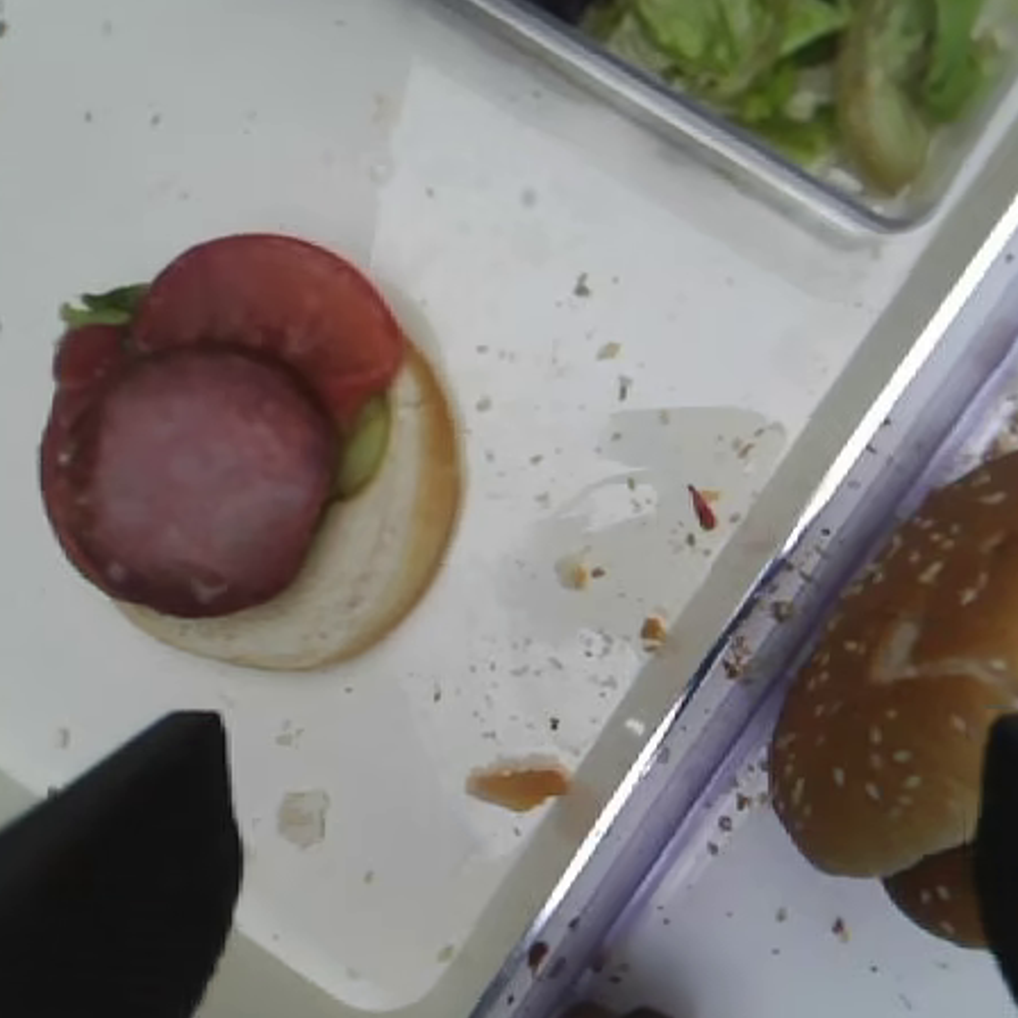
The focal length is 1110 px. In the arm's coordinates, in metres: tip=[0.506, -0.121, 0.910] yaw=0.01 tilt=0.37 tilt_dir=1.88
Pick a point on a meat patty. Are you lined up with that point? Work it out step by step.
Meat patty: at (194, 471)
Where the gripper would land: (669, 621)
Offset right in the picture ≈ -0.097 m
Offset up in the picture ≈ 0.034 m
Picture right, in the arm's axes = (cos(yaw), sin(yaw)) = (cos(0.01), sin(0.01)) = (1.000, 0.010)
Picture up, in the arm's axes = (-sin(yaw), cos(yaw)) = (-0.010, 1.000)
Move = offset right · picture right + offset up · picture up = -0.097 · (1.000, 0.010) + 0.034 · (-0.010, 1.000) = (-0.097, 0.033) m
Target = tip + move = (0.506, -0.121) + (-0.097, 0.033) = (0.409, -0.088) m
Distance to move = √((-0.097)² + 0.033²) = 0.102 m
Lined up (within 0.02 m)? 0.102 ≥ 0.02, so no
